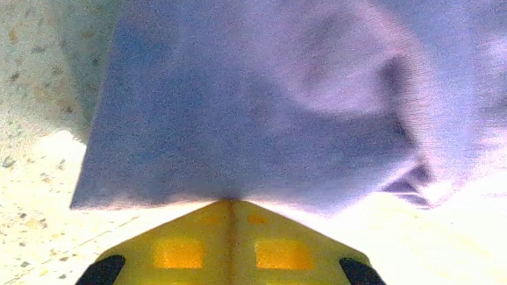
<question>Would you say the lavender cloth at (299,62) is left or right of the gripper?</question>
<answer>The answer is right.</answer>
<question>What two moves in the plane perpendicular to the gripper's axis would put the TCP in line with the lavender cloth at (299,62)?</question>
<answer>Shift 2.2 cm right and 3.1 cm up.</answer>
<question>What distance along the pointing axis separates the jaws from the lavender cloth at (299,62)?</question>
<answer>Close to 3.9 cm.</answer>
